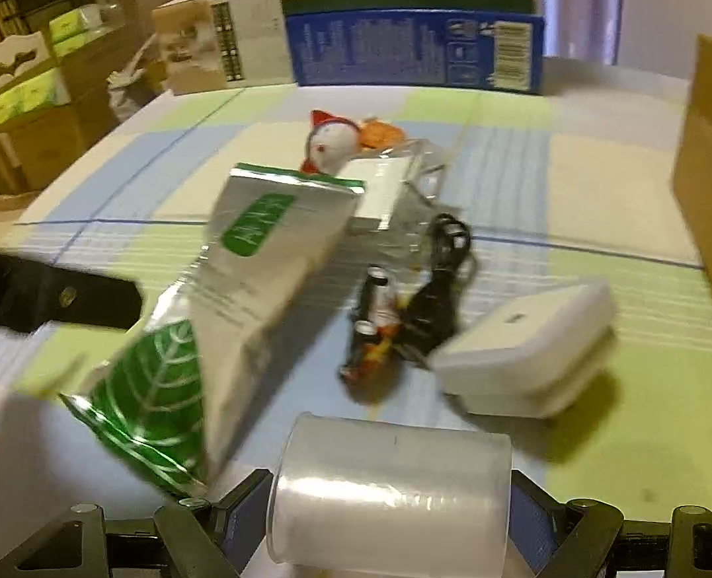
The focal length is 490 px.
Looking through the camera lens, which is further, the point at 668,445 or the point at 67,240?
the point at 67,240

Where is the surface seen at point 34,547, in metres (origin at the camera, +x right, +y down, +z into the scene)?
(-0.056, 0.041, 0.063)

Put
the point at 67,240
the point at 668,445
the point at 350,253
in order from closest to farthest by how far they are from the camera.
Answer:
the point at 668,445 < the point at 350,253 < the point at 67,240

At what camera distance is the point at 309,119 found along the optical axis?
0.476m

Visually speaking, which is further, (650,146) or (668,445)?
(650,146)

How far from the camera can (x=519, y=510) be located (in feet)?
0.356

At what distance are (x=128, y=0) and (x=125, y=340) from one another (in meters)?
1.866

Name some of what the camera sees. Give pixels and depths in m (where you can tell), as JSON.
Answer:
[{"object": "smaller printed box", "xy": [217, 43], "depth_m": 0.552}, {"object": "clear plastic cup", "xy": [389, 499]}, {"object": "small clear packet", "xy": [395, 188]}, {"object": "milk carton", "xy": [408, 3], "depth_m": 0.461}, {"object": "silver foil pouch", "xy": [250, 294], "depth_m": 0.216}, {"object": "black coiled cable", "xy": [441, 274]}]

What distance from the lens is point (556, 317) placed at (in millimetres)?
164

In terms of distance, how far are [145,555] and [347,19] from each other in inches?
21.22

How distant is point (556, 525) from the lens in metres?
0.087

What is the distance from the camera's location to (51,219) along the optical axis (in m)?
0.409

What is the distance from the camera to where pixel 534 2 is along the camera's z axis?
42.1 cm

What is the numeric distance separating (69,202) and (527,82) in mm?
479

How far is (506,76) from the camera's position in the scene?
1.567 ft

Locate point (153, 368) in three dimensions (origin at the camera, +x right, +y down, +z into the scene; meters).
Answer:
(-0.083, 0.030, 0.188)

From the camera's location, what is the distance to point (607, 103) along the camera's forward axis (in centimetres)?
46.5

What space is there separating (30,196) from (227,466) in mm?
1352
